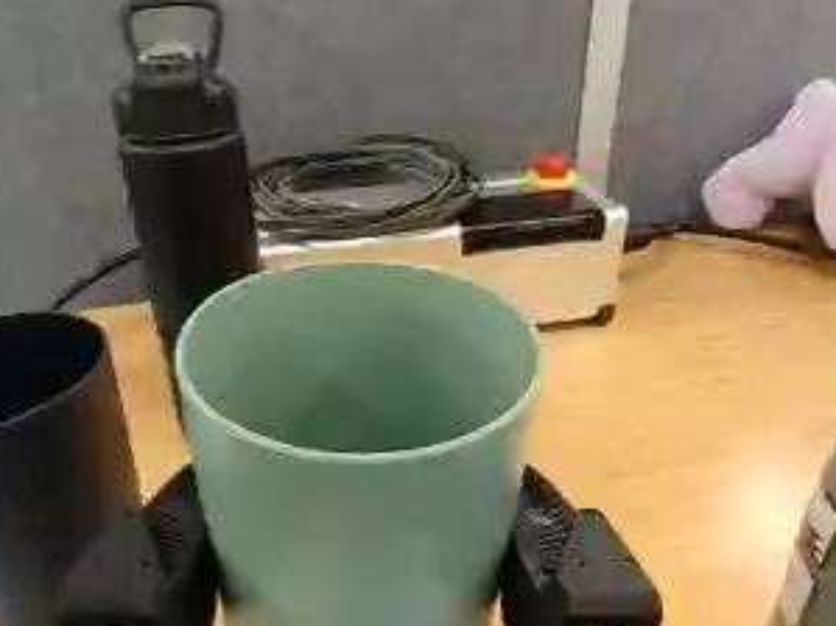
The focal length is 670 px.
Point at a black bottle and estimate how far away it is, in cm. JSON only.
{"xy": [185, 191], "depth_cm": 37.3}
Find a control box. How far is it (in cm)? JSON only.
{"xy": [538, 233], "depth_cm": 53.6}
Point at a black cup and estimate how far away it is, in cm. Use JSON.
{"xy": [12, 473], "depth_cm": 22.9}
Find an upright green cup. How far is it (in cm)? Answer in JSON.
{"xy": [359, 496], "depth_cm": 11.9}
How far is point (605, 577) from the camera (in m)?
0.133
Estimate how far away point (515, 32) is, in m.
0.659
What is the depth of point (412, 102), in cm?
67.3
